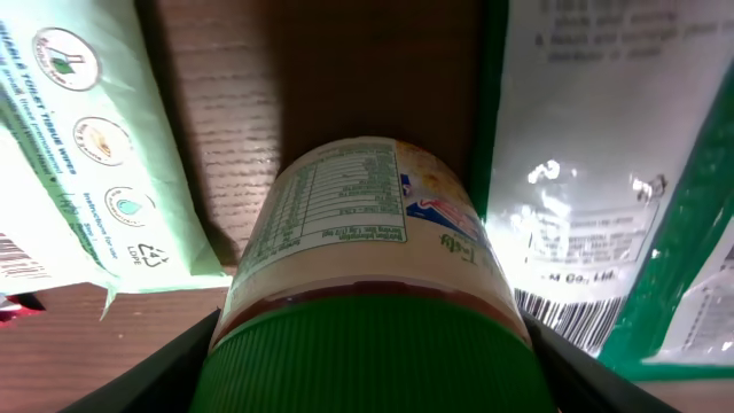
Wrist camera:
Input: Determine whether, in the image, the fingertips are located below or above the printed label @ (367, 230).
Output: below
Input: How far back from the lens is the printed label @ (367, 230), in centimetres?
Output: about 7 cm
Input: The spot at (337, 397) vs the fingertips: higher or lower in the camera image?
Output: lower
